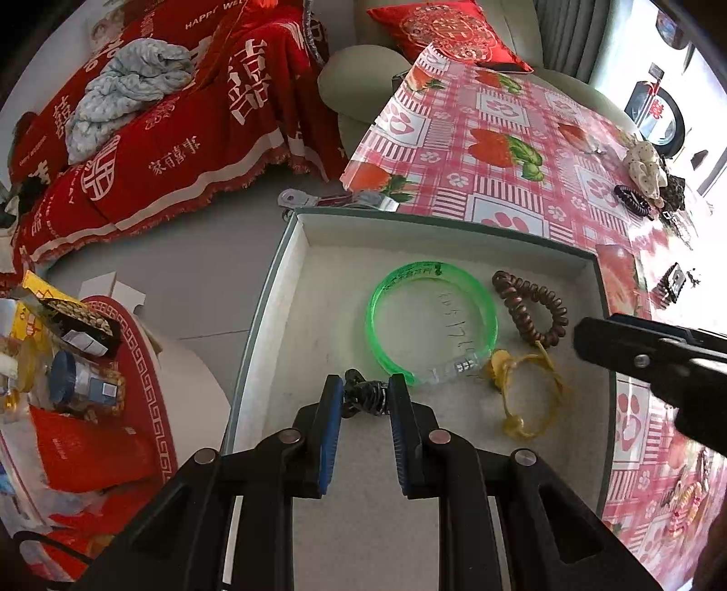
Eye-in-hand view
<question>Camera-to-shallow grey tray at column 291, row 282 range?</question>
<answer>171 mm.</answer>
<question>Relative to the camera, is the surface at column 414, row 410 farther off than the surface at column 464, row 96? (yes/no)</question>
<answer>No.</answer>
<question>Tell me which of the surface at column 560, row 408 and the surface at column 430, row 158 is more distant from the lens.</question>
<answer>The surface at column 430, row 158.</answer>
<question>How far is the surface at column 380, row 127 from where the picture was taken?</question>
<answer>234 mm.</answer>
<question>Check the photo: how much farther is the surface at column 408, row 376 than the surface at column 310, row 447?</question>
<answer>66 mm.</answer>
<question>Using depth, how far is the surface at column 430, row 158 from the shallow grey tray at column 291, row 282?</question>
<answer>174 mm.</answer>
